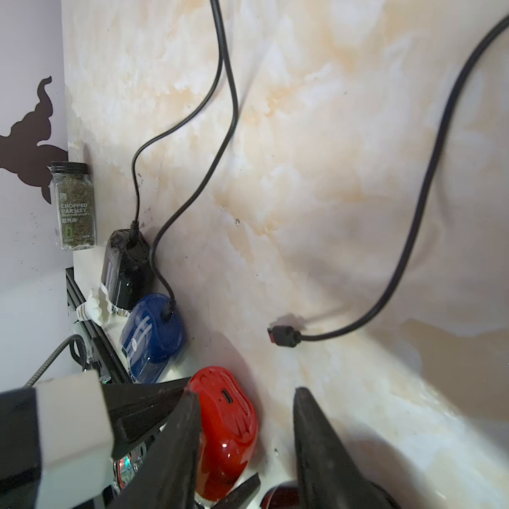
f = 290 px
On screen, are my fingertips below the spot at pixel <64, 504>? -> no
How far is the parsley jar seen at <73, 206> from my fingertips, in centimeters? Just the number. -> 36
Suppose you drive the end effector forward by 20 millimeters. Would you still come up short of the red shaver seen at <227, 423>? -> yes
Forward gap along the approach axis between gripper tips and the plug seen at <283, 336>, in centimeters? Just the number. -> 5
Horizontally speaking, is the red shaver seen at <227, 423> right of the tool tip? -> no
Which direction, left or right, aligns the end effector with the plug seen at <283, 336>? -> right
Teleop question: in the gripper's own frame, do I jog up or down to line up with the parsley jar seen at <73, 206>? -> down
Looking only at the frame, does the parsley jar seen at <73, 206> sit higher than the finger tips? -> yes
